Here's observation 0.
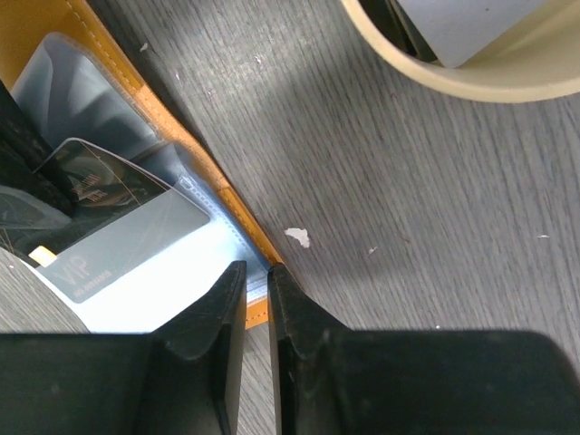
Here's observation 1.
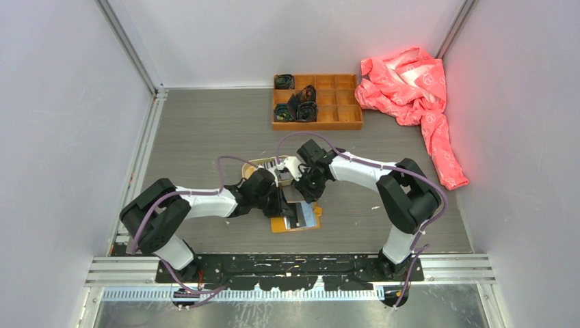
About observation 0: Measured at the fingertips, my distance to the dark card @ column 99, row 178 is 63 millimeters.
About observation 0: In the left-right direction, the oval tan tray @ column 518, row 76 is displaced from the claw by 54 millimeters to the right.
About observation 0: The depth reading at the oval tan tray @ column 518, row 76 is 77 millimeters.
